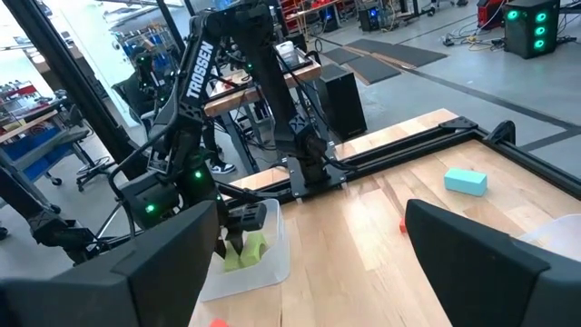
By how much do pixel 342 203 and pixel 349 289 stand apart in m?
0.201

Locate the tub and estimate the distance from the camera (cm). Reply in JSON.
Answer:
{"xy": [272, 259], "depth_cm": 46.4}

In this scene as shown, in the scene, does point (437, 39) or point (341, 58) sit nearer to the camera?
point (437, 39)

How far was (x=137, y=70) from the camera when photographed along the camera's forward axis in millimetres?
1918

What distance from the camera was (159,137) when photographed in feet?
1.368

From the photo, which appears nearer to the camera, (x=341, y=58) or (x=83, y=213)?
(x=83, y=213)

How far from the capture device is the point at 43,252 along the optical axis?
2687 millimetres

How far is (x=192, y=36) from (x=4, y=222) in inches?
188.83

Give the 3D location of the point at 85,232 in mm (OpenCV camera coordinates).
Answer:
(-497, 177, 699)

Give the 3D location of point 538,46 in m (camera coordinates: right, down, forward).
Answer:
(2.457, -1.117, 2.817)

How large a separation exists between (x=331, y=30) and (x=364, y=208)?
700.6cm

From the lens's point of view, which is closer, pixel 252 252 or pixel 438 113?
pixel 252 252

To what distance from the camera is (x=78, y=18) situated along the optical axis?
426.6 cm

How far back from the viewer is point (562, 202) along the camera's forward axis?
43.6 centimetres

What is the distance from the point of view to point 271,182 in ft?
2.507

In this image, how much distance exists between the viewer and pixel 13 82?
13.005ft

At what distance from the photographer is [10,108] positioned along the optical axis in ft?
12.049

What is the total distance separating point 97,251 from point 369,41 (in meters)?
5.690
